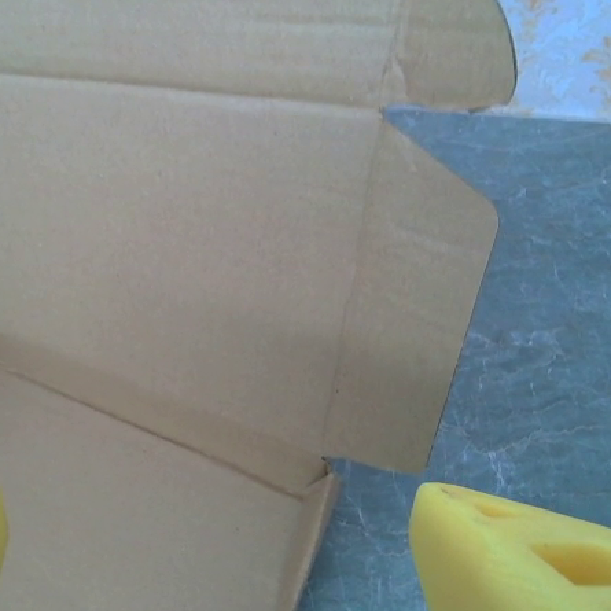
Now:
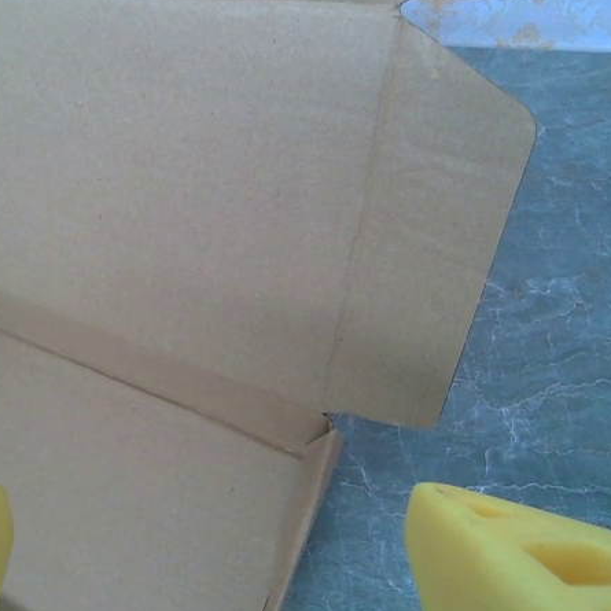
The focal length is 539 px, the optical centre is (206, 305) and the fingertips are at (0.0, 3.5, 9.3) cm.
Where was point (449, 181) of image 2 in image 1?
[428, 258]
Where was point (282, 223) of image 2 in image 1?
[283, 286]
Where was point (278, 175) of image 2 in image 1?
[279, 245]
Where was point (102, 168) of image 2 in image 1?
[120, 233]
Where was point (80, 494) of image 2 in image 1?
[92, 533]
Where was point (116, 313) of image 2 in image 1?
[129, 362]
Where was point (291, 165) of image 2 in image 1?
[291, 237]
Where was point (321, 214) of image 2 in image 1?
[318, 281]
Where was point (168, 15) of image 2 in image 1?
[182, 107]
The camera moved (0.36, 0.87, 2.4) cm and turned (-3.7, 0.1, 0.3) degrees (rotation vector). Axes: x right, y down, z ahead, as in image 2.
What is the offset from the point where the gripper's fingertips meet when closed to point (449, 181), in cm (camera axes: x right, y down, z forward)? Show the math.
Match in image 1: (428, 258)
Lens distortion: small
Without the rotation = (428, 258) rotated by (3.7, -0.1, -0.3) degrees = (428, 222)
Disparity in y = 222 - 181 = 41 px
Pixels from centre = 222 - 305 = -83 px
Depth = (focal length · move down - pixels from centre · move ahead) / disparity = (539 · 0.87 - (-83) · 2.4) / 41 = (468.93 - (-199.2)) / 41 = 668.13 / 41 = 16.3 cm
Right of the camera = (x - centre x) · depth / focal length = (449 - 206) · 16.3 / 539 = 7.3 cm
Down from the camera = (y - centre y) · depth / focal length = (181 - 305) · 16.3 / 539 = -3.7 cm
From the fingertips = (right, down, depth) - fingertips = (7.3, -3.7, 16.3) - (0.0, 3.5, 9.3) = (7.3, -7.2, 7.0) cm
Would the fingertips close on that exact spot? no
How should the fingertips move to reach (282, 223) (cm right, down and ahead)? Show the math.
Match in image 1: (283, 286)
Lens distortion: small
Without the rotation = (283, 286) rotated by (3.7, -0.1, -0.3) degrees = (282, 251)
Disparity in y = 251 - 223 = 28 px
Pixels from centre = 251 - 305 = -54 px
Depth = (focal length · move down - pixels from centre · move ahead) / disparity = (539 · 0.87 - (-54) · 2.4) / 28 = (468.93 - (-129.6)) / 28 = 598.53 / 28 = 21.4 cm
Right of the camera = (x - centre x) · depth / focal length = (282 - 206) · 21.4 / 539 = 3.0 cm
Down from the camera = (y - centre y) · depth / focal length = (223 - 305) · 21.4 / 539 = -3.3 cm
From the fingertips = (right, down, depth) - fingertips = (3.0, -3.3, 21.4) - (0.0, 3.5, 9.3) = (3.0, -6.8, 12.1) cm
Would the fingertips close on that exact spot? no
